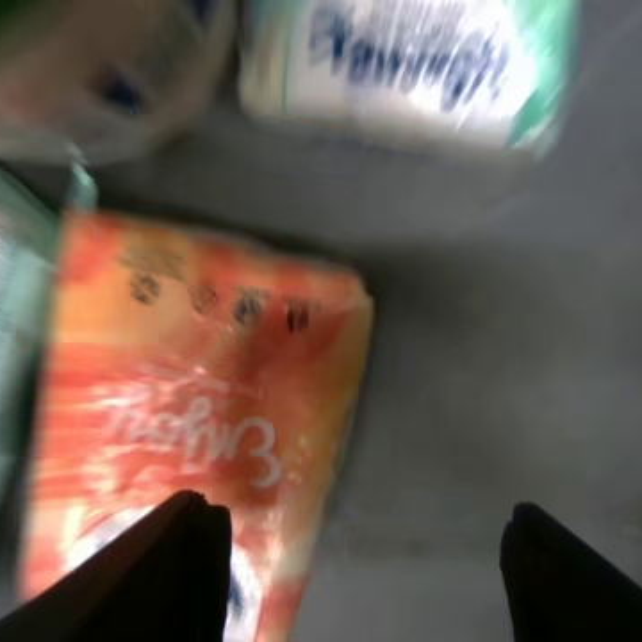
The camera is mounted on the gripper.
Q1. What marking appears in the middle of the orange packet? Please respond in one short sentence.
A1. Pale, cursive-style lettering appears in the middle of the orange packet.

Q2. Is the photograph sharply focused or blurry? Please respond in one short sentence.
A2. The photograph is blurry.

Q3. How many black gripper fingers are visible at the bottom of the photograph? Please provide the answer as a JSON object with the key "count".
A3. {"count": 2}

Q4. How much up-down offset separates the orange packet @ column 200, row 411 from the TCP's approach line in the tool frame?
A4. Up 0.8cm.

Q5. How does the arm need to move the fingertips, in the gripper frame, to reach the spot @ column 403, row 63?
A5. Right 0.8cm, up 6.9cm and forward 3.1cm.

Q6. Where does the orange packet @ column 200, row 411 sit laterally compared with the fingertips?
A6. Left 3.0cm.

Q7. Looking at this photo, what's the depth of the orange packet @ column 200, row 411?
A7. Roughly 11.1cm.

